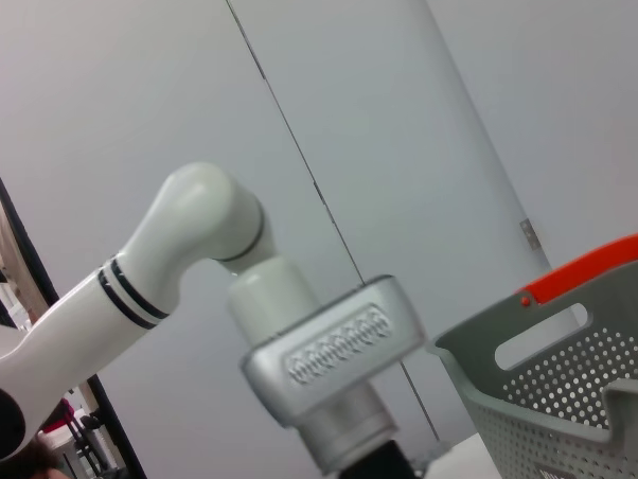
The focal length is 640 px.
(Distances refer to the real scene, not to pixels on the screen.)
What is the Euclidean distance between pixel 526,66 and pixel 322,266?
The vector from pixel 526,66 to pixel 322,266 has a length of 39.6 centimetres.

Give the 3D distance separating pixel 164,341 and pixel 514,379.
The direct distance between pixel 164,341 and pixel 514,379 works out to 54.1 centimetres.

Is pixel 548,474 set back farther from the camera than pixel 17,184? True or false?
False

